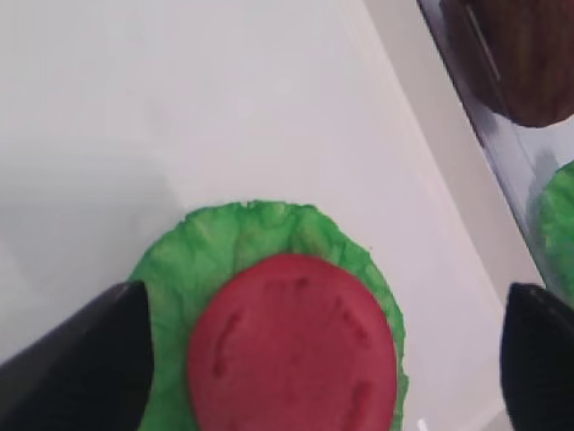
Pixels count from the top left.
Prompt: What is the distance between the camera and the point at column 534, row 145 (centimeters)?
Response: 32.9 cm

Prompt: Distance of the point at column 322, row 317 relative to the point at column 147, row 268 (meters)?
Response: 0.061 m

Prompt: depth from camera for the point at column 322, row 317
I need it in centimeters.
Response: 20.4 cm

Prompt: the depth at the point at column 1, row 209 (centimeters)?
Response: 21.2 cm

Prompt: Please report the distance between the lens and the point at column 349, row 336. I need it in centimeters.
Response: 20.5 cm

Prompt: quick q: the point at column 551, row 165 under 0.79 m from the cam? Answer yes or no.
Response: yes

